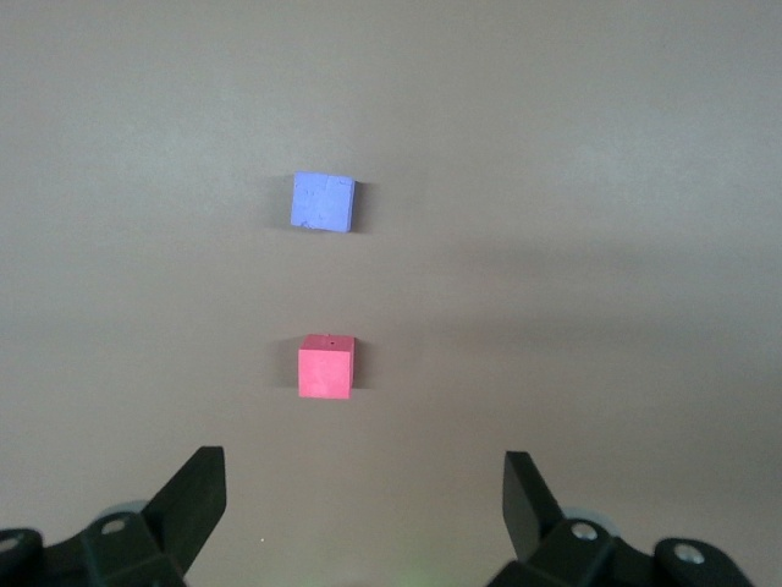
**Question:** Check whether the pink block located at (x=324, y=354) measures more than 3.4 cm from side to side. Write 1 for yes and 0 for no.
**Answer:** 1

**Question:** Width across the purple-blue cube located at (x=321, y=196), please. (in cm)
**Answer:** 6.3

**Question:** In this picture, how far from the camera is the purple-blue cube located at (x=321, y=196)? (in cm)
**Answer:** 51.0

